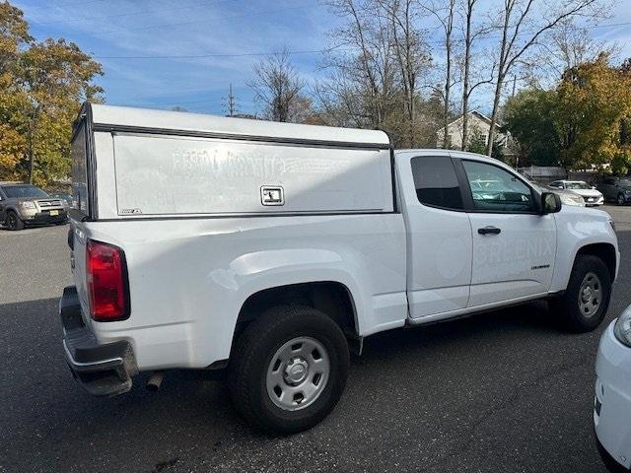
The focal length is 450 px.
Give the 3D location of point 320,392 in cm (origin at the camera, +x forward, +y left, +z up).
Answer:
(306, -4, -105)

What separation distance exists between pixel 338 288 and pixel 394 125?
80.4 feet

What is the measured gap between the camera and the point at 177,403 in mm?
3430

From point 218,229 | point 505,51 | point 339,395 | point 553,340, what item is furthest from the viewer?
point 505,51

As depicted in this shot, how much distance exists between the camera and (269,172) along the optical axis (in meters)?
2.88

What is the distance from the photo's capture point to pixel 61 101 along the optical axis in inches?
1006

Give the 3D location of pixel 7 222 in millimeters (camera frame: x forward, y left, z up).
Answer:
(15859, 10765, 499)

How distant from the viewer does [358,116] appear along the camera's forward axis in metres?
28.2

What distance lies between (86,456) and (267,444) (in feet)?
3.65

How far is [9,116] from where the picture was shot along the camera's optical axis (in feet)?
77.9

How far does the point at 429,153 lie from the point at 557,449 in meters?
2.29

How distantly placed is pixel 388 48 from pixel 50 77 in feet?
66.4

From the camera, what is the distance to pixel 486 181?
13.5ft

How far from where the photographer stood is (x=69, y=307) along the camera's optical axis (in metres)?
3.32

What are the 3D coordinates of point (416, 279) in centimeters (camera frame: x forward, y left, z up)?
(345, -77, -33)

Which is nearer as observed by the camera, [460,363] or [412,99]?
[460,363]

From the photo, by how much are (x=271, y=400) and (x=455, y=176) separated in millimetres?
2352

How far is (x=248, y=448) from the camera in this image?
9.34 feet

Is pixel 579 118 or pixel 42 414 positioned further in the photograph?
pixel 579 118

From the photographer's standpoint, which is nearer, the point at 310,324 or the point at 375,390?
the point at 310,324

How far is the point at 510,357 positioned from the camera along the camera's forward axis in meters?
4.10

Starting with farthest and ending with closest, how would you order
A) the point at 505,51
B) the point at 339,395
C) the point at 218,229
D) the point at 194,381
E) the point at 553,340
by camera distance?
1. the point at 505,51
2. the point at 553,340
3. the point at 194,381
4. the point at 339,395
5. the point at 218,229

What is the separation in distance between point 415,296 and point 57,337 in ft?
12.4
